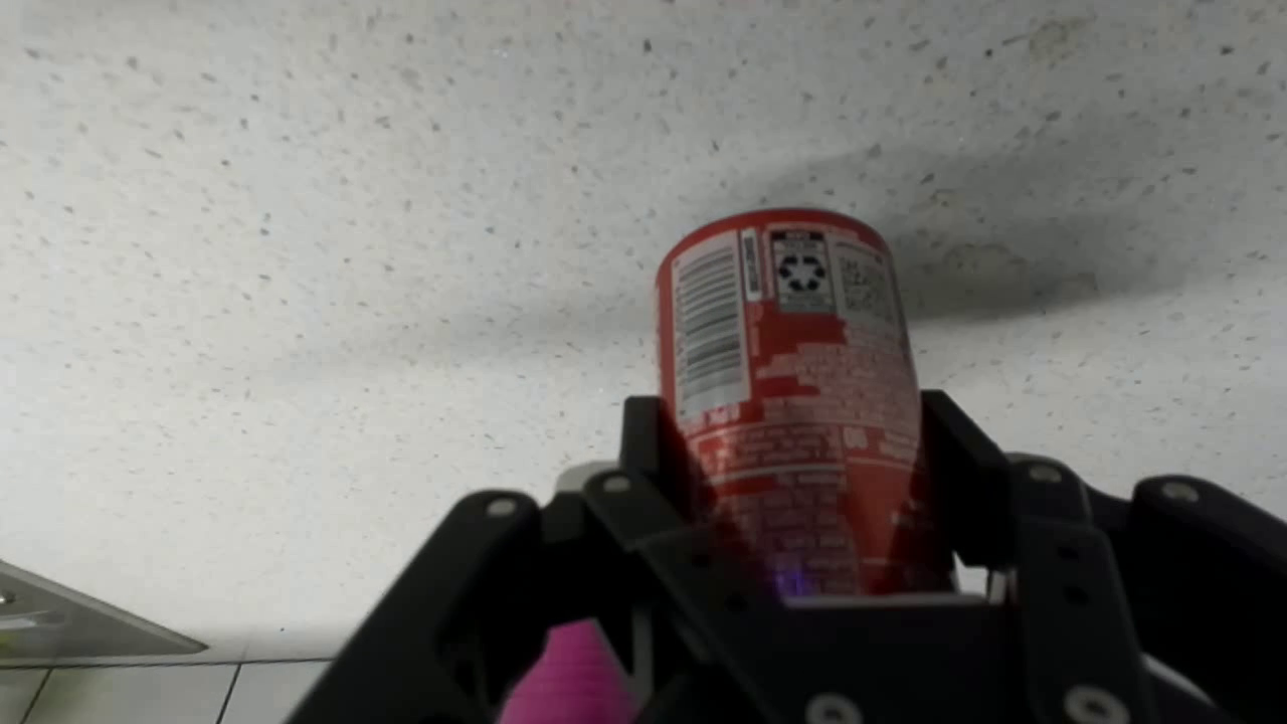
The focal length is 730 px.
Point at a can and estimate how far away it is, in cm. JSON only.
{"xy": [784, 348], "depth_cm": 14.0}
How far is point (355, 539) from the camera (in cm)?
37.9
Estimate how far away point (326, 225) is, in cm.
20.0
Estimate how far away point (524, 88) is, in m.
0.163
